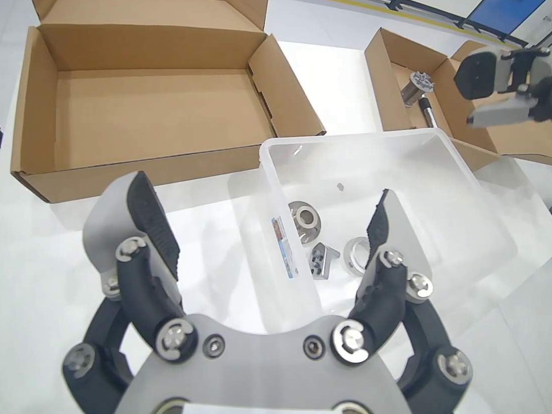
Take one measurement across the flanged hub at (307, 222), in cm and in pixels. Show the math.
True size ~ 5.2 cm
Opposite edges: (300, 201), (314, 240)
Size in the image = sqrt((314 - 300)**2 + (240 - 201)**2) = 41 px
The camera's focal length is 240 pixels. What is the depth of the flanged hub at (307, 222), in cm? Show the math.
Distance = focal length * true size / size in the image = 240 * 5.2 / 41 = 30.4 cm
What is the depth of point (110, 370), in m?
0.066
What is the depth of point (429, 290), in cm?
7.7
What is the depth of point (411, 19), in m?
2.241
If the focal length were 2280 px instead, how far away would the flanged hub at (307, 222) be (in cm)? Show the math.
Distance = focal length * true size / size in the image = 2280 * 5.2 / 41 = 289.2 cm
